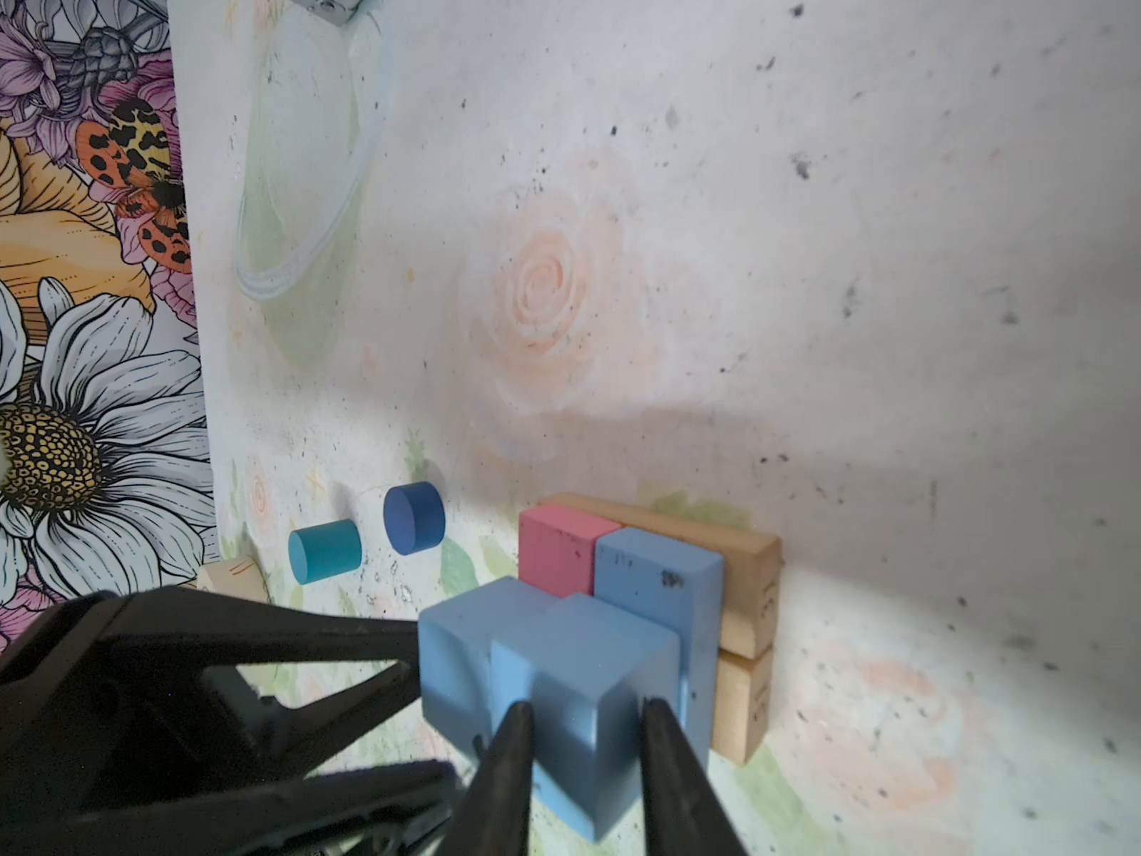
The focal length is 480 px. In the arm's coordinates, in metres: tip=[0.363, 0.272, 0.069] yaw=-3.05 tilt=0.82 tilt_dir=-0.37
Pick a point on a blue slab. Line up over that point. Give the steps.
Blue slab: pixel (658, 578)
Where the gripper would land: (580, 728)
Gap right in the picture ~ 0.000 m
Gap up in the picture ~ 0.021 m
Picture right, in the arm's axes = (cos(yaw), sin(yaw)) = (cos(-3.05), sin(-3.05)) = (-0.996, -0.091)
Picture up, in the arm's axes = (-sin(yaw), cos(yaw)) = (0.091, -0.996)
Move = gap right * picture right + gap up * picture up = 0.000 * (-0.996, -0.091) + 0.021 * (0.091, -0.996) = (0.002, -0.021) m
Goal = tip + move = (0.363, 0.272) + (0.002, -0.021) = (0.365, 0.251) m
Distance to move = sqrt(0.002**2 + (-0.021)**2) = 0.021 m
Lined up already (within 0.02 m)? 0.021 >= 0.02, so no
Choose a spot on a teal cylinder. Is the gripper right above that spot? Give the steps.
Teal cylinder: pixel (325, 548)
Where the gripper would land: (580, 728)
Gap right in the picture ~ -0.229 m
Gap up in the picture ~ -0.023 m (as if seen from straight overhead; perspective puts the point's pixel above the landing spot)
Picture right, in the arm's axes = (cos(yaw), sin(yaw)) = (cos(-3.05), sin(-3.05)) = (-0.996, -0.091)
Picture up, in the arm's axes = (-sin(yaw), cos(yaw)) = (0.091, -0.996)
Move = gap right * picture right + gap up * picture up = -0.229 * (-0.996, -0.091) + (-0.023) * (0.091, -0.996) = (0.226, 0.044) m
Goal = tip + move = (0.363, 0.272) + (0.226, 0.044) = (0.589, 0.316) m
Distance to move = sqrt(0.226**2 + 0.044**2) = 0.230 m
Lined up (within 0.02 m)? 0.230 >= 0.02, so no
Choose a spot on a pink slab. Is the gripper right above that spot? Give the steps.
Pink slab: pixel (558, 533)
Where the gripper would land: (580, 728)
Gap right in the picture ~ -0.031 m
Gap up in the picture ~ 0.025 m
Picture right, in the arm's axes = (cos(yaw), sin(yaw)) = (cos(-3.05), sin(-3.05)) = (-0.996, -0.091)
Picture up, in the arm's axes = (-sin(yaw), cos(yaw)) = (0.091, -0.996)
Move = gap right * picture right + gap up * picture up = -0.031 * (-0.996, -0.091) + 0.025 * (0.091, -0.996) = (0.033, -0.022) m
Goal = tip + move = (0.363, 0.272) + (0.033, -0.022) = (0.396, 0.250) m
Distance to move = sqrt(0.033**2 + (-0.022)**2) = 0.040 m
Lined up (within 0.02 m)? 0.040 >= 0.02, so no
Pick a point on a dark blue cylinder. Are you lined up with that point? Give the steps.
Dark blue cylinder: pixel (416, 518)
Where the gripper would land: (580, 728)
Gap right in the picture ~ -0.136 m
Gap up in the picture ~ 0.007 m
Picture right, in the arm's axes = (cos(yaw), sin(yaw)) = (cos(-3.05), sin(-3.05)) = (-0.996, -0.091)
Picture up, in the arm's axes = (-sin(yaw), cos(yaw)) = (0.091, -0.996)
Move = gap right * picture right + gap up * picture up = -0.136 * (-0.996, -0.091) + 0.007 * (0.091, -0.996) = (0.136, 0.005) m
Goal = tip + move = (0.363, 0.272) + (0.136, 0.005) = (0.499, 0.277) m
Distance to move = sqrt(0.136**2 + 0.005**2) = 0.136 m
Lined up (within 0.02 m)? 0.136 >= 0.02, so no
